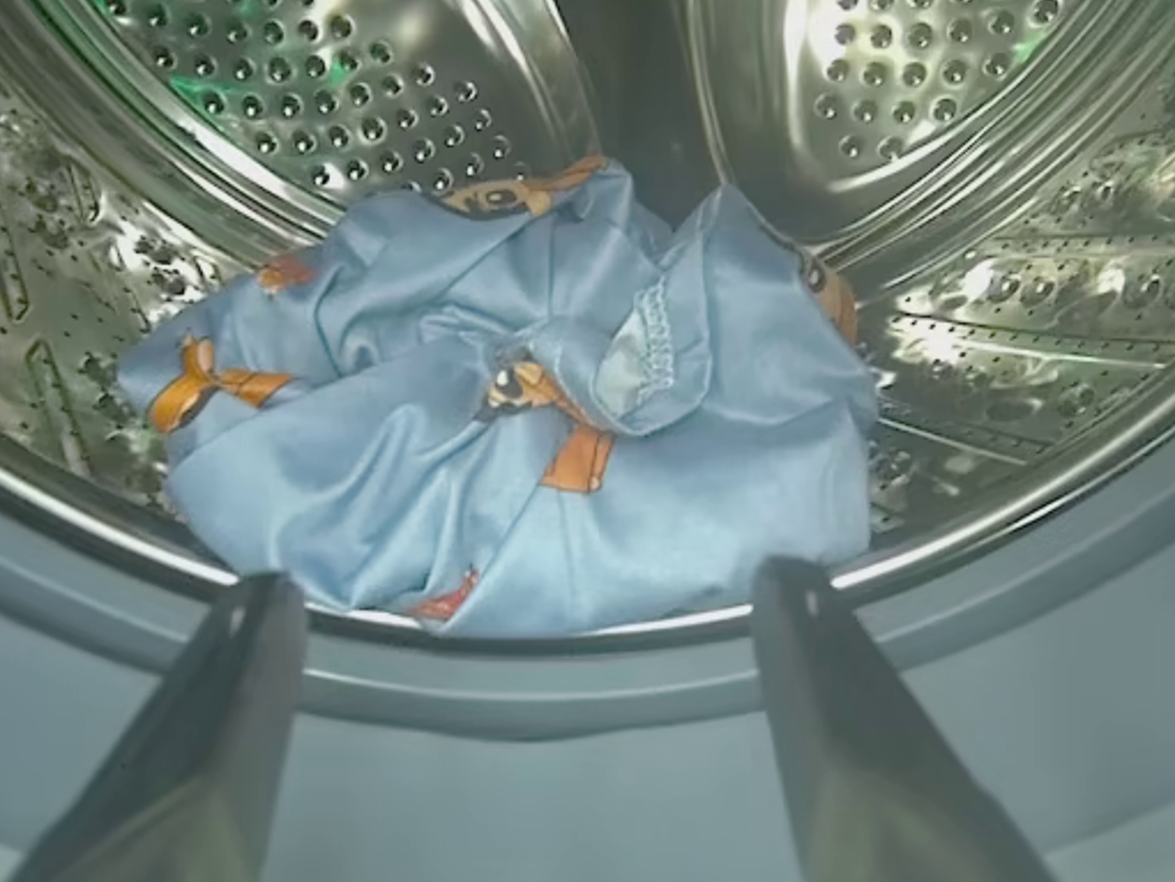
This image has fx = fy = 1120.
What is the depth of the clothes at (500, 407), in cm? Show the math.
True size: about 15.4 cm
Edges: (166, 458), (859, 354)
Size in pixels = sqrt((859 - 166)^2 + (458 - 354)^2) = 701 px
Depth = focal length * true size / size in pixels = 1120 * 15.4 / 701 = 24.6 cm
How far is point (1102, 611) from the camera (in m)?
0.179
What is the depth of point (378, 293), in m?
0.253
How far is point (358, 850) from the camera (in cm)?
19.7
